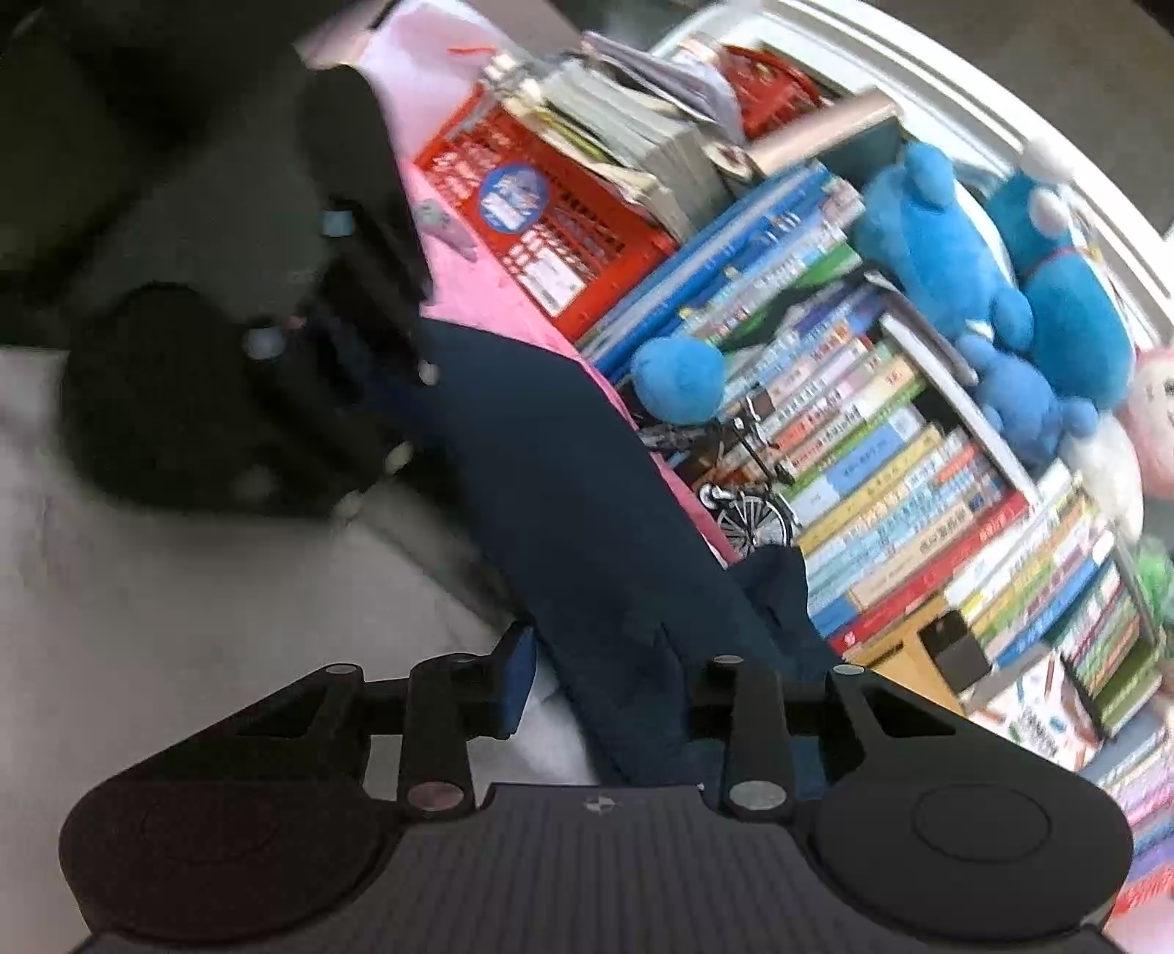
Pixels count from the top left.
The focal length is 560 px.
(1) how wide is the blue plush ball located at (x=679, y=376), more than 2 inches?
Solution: yep
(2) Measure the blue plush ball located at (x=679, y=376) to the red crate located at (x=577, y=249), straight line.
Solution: 16.6 centimetres
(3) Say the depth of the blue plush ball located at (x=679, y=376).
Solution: 41.6 centimetres
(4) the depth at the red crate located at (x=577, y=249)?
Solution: 46.9 centimetres
